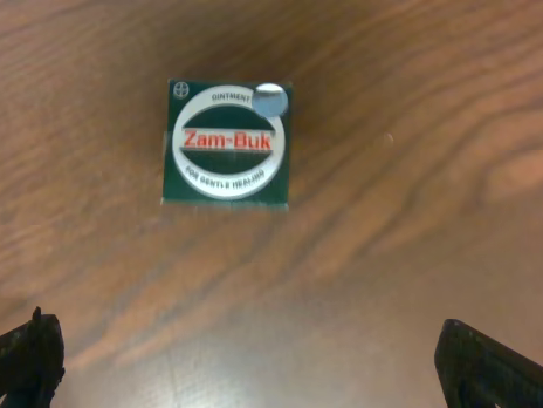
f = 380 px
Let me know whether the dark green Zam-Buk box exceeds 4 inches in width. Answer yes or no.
no
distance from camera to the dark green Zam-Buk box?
7 inches
